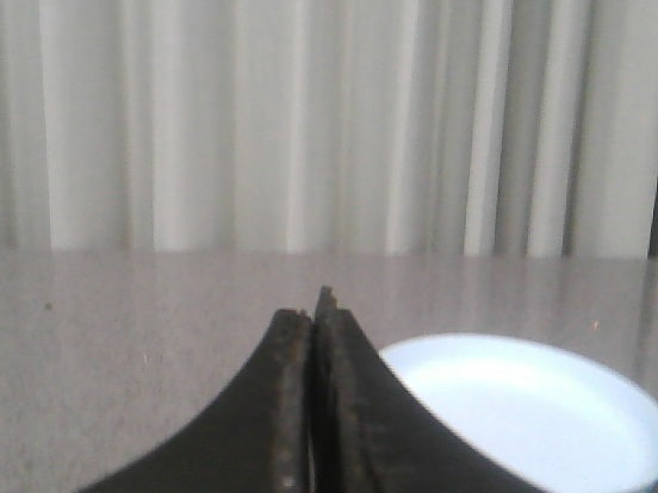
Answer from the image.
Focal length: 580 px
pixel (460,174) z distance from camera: 77.0 cm
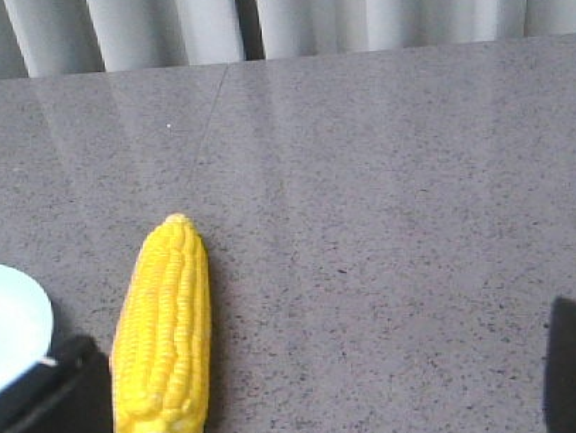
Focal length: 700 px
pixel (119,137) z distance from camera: 63.7 cm
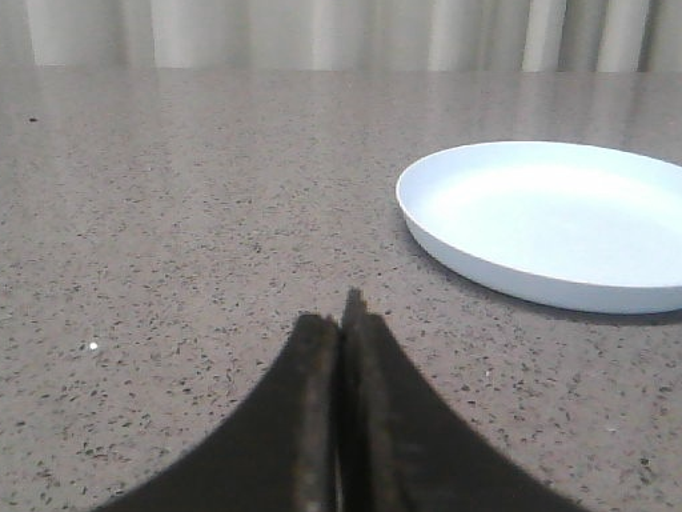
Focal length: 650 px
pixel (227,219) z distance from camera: 36.3 cm
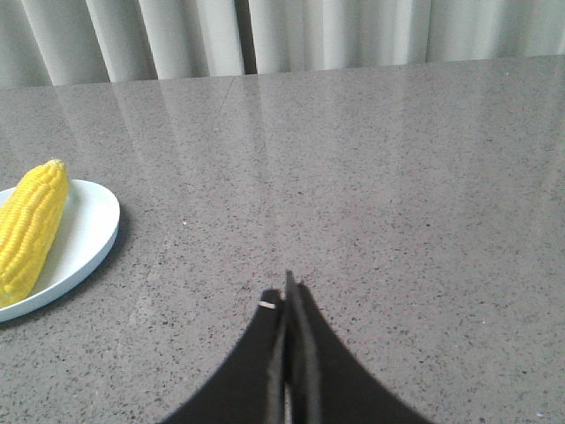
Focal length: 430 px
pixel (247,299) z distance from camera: 32.9 cm
